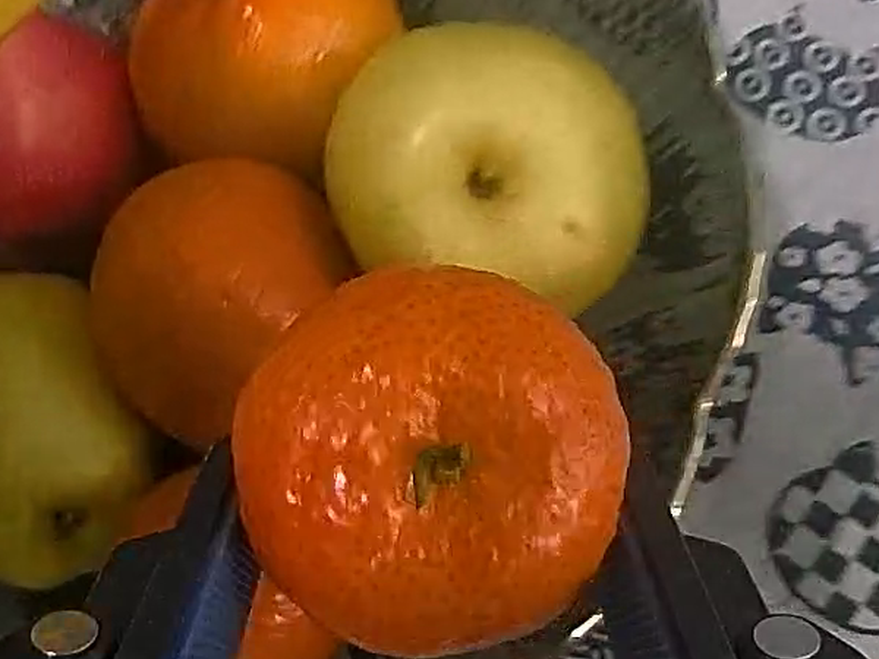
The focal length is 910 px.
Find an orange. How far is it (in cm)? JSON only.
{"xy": [434, 434], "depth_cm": 8.9}
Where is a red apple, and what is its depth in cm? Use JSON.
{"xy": [10, 176], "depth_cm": 19.4}
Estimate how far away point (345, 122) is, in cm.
15.9
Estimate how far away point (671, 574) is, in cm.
8.6
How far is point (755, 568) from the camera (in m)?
0.166
